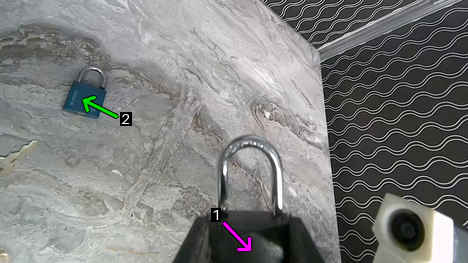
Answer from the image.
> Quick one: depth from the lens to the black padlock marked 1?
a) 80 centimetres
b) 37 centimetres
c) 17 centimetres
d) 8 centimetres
d
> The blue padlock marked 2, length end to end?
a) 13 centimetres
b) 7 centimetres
b
